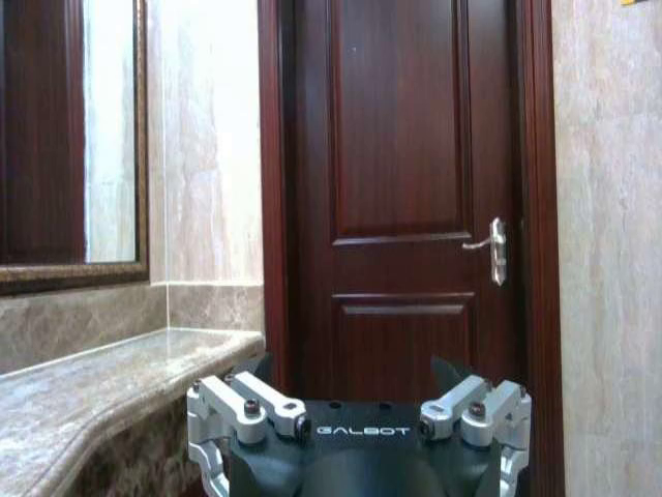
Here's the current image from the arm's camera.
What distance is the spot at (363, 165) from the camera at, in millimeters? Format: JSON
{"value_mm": 1090}

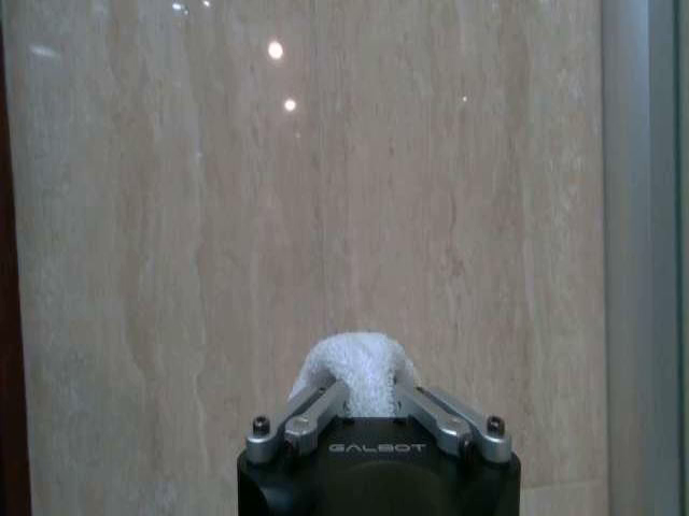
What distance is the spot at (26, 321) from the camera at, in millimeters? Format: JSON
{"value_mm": 267}

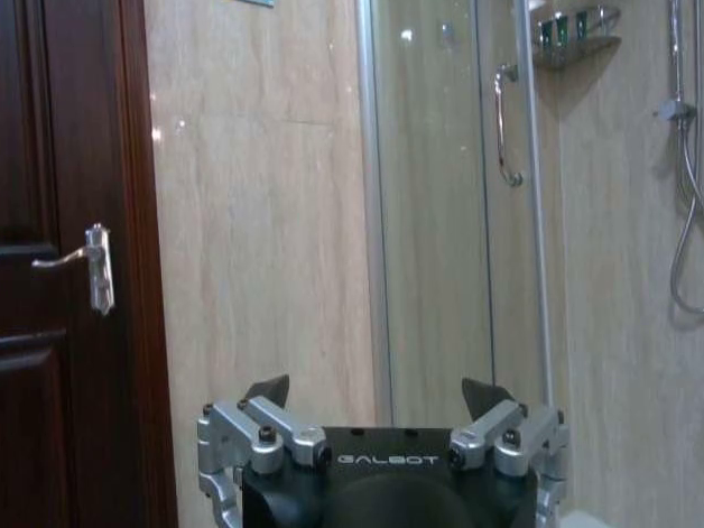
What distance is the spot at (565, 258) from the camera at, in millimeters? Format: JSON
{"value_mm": 1355}

